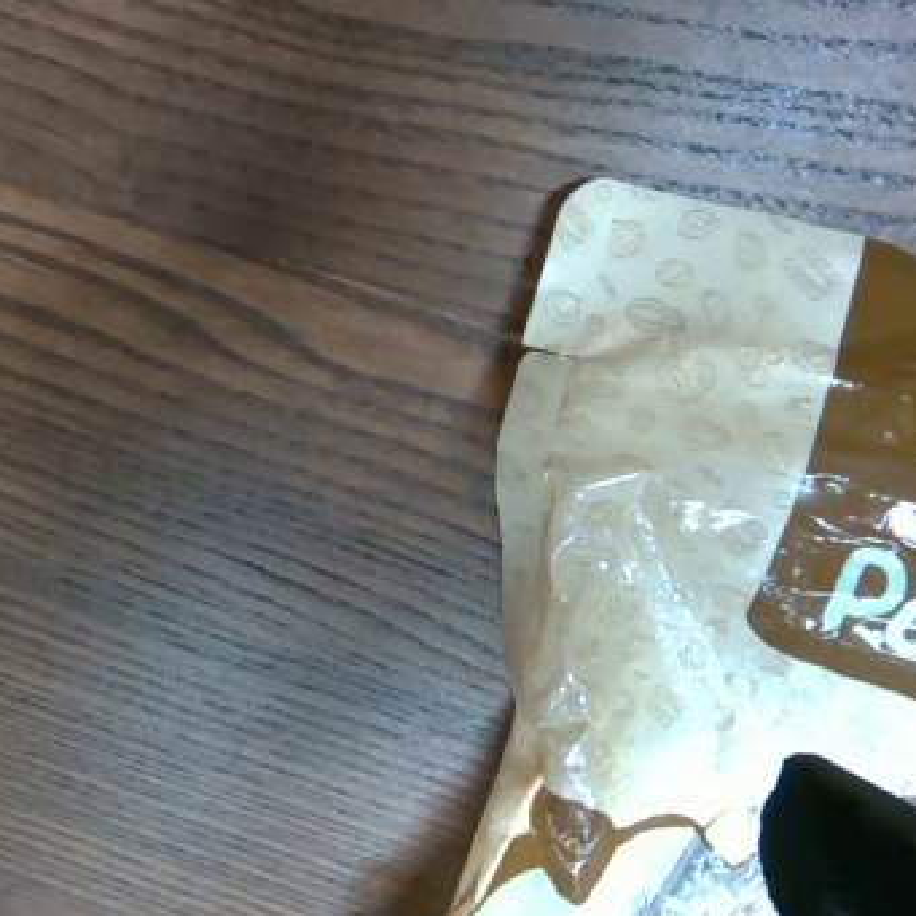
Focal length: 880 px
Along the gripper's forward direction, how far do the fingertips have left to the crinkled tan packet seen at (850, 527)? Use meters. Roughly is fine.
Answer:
0.06 meters.
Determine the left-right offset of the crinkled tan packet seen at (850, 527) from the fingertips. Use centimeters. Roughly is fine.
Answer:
Right 9 centimeters.
